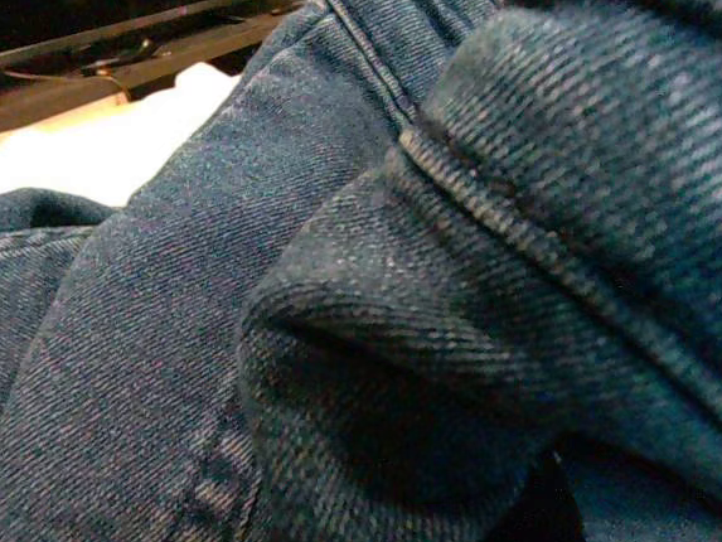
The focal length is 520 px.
Between point (432, 358) and point (305, 132), the object deeper in the scene is point (305, 132).
distance from point (188, 227) to point (305, 132) is roughly 0.03 m
Looking through the camera, point (121, 528) is about 0.06 m away.
The z-distance from the camera to point (275, 180) is 0.08 m.
Looking through the camera, point (188, 227) is about 0.07 m away.
The depth at point (85, 407) is 0.07 m.
Seen from the camera, point (183, 509) lies at a depth of 0.06 m.
